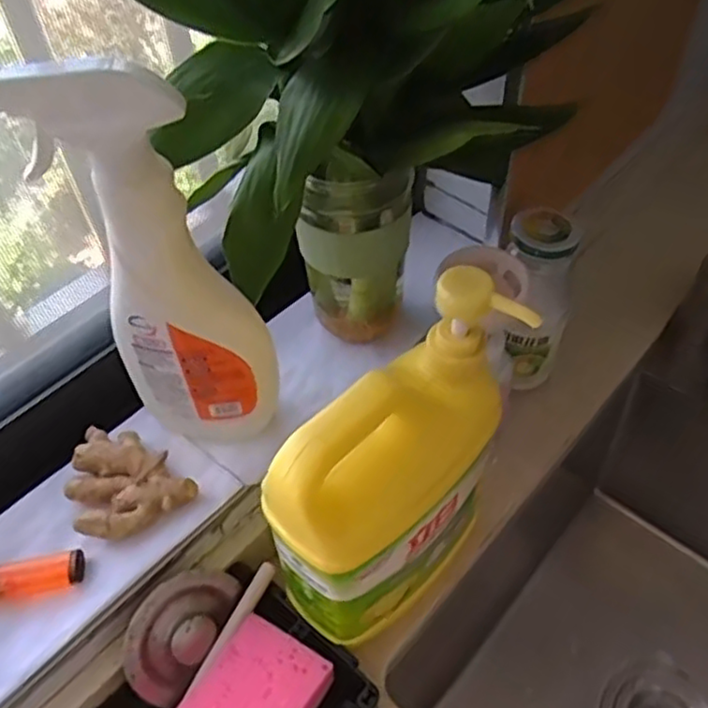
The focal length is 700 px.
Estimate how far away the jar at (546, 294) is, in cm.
54.9
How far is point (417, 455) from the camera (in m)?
0.360
